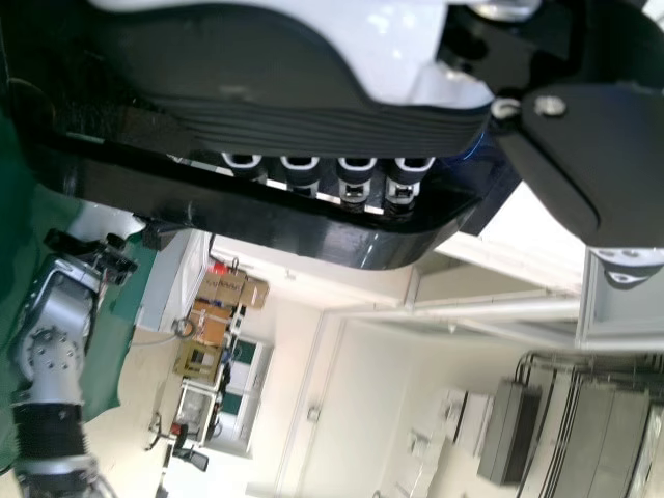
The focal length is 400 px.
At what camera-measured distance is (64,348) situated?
9.10 inches

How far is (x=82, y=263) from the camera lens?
25.6 centimetres

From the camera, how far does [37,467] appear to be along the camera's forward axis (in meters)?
0.180

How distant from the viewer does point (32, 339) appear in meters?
0.217

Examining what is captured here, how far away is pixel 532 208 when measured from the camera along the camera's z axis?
115.3cm

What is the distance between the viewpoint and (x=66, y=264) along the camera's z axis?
0.250m

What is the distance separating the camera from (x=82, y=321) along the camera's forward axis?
249 mm

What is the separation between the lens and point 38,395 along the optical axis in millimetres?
204

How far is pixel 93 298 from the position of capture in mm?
265
